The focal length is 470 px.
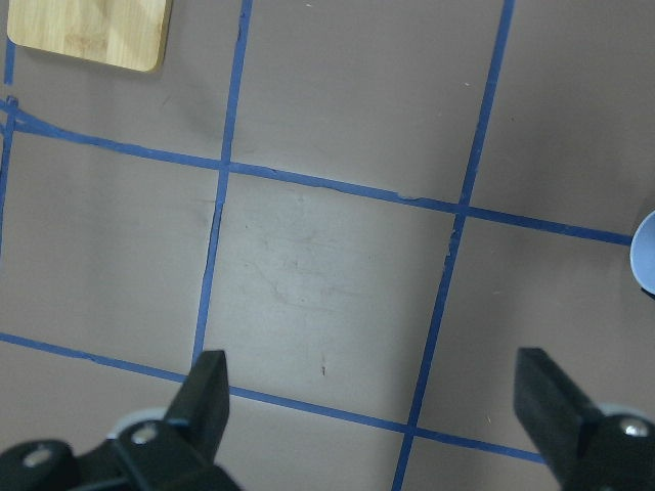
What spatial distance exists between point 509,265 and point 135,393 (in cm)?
42.2

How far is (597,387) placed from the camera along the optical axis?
18.68 inches

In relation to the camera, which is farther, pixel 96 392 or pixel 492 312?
pixel 96 392

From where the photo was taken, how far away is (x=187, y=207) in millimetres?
498

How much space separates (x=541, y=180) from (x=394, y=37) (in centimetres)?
20.0

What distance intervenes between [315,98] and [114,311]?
31.5 centimetres

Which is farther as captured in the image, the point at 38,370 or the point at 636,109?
the point at 38,370

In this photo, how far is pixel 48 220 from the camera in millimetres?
515

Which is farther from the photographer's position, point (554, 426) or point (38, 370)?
point (38, 370)

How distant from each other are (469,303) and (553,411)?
375 mm

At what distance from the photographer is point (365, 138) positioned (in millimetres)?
473

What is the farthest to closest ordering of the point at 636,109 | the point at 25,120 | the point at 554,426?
the point at 25,120 → the point at 636,109 → the point at 554,426

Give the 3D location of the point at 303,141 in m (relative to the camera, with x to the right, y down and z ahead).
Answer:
(-0.027, -0.107, 0.480)

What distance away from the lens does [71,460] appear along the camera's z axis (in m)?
0.093

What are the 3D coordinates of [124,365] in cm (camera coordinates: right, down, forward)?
(-22.8, 13.1, 52.5)

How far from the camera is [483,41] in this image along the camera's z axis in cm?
45.4

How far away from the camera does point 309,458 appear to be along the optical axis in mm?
514

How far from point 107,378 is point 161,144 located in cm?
26.5

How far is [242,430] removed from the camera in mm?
519

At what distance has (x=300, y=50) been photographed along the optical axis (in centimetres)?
47.1

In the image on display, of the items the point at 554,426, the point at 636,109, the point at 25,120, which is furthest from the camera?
the point at 25,120

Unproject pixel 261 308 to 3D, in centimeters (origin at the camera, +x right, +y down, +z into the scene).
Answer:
(-7.3, 6.5, 50.2)

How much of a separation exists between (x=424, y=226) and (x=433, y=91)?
132 mm
